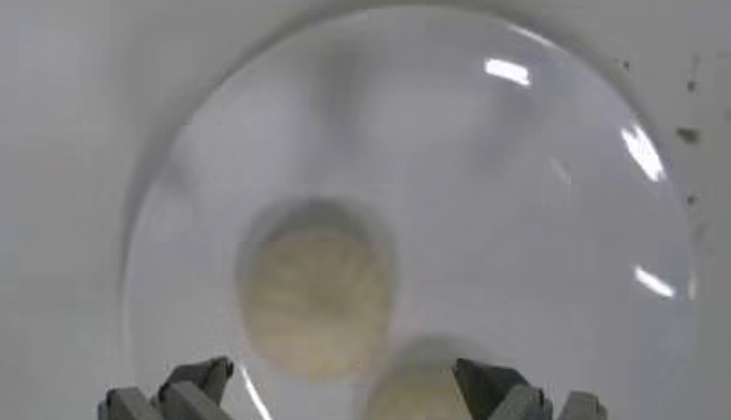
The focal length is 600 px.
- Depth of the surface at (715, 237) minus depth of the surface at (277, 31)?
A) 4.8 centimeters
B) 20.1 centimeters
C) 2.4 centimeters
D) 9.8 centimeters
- A
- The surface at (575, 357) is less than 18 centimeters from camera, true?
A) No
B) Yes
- A
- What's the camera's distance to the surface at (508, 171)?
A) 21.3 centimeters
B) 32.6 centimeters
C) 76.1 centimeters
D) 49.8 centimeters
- B
